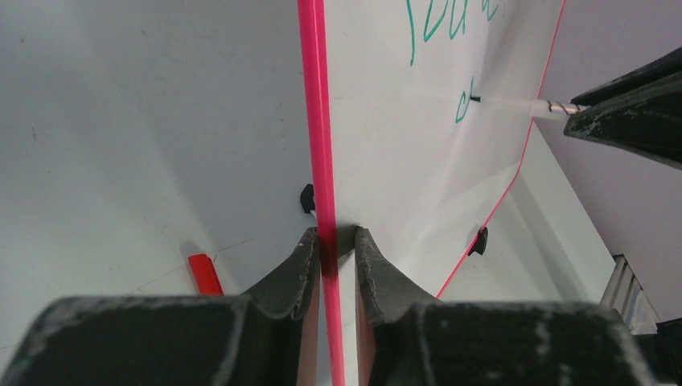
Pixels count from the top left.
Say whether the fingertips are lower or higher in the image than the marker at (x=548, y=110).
lower

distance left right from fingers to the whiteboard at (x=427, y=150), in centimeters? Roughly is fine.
right: 5

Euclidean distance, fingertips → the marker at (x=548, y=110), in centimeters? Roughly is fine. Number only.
15

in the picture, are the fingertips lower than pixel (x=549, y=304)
no

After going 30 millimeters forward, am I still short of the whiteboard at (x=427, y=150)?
yes

